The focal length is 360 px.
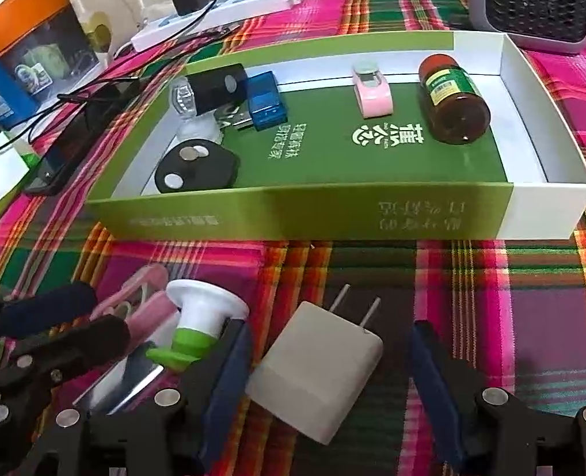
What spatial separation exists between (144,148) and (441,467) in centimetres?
23.3

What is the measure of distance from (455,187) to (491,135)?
0.279 ft

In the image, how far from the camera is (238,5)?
389 mm

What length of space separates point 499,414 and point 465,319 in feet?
0.197

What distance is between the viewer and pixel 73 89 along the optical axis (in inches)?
18.69

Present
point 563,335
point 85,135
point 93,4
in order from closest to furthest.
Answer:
point 563,335 → point 85,135 → point 93,4

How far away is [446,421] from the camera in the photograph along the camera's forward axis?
0.071 meters

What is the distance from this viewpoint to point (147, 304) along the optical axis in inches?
5.63

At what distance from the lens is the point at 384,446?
0.101 m

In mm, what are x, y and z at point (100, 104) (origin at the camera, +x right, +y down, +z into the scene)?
(-217, -146, 332)

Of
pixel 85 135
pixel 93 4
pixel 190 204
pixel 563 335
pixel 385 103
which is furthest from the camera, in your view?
pixel 93 4

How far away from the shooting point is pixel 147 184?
215 mm

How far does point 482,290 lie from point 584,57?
0.269 m

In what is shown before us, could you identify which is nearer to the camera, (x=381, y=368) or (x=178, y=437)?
(x=178, y=437)

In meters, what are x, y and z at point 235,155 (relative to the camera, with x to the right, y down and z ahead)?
(-0.035, -0.049, 0.208)

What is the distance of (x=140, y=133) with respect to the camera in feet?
0.686

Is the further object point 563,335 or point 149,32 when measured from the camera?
point 149,32

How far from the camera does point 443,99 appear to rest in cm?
15.3

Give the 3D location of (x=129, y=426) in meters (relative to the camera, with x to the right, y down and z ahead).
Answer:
(-0.038, 0.042, 0.065)

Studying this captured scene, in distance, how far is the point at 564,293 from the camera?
4.32 inches

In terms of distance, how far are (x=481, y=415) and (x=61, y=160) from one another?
14.04 inches

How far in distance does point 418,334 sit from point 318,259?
60 millimetres

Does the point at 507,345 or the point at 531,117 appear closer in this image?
the point at 507,345
